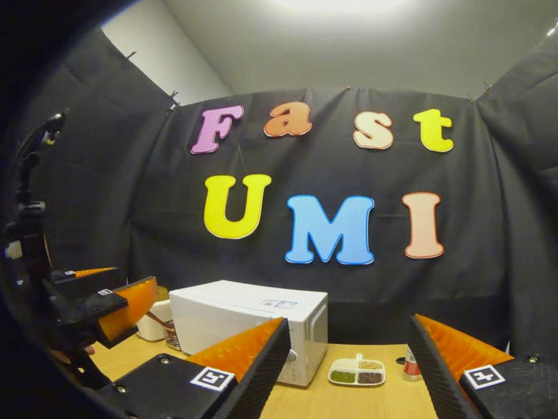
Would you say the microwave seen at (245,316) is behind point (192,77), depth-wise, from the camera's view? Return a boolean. false
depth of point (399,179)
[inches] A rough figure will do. Somewhere near 34 in.
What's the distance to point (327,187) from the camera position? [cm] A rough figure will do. Roughly 93 cm from the viewpoint.
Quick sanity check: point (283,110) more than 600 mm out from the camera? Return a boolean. true
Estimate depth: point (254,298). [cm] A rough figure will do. 61 cm, roughly.
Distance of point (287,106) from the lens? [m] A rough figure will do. Roughly 1.10 m from the viewpoint.
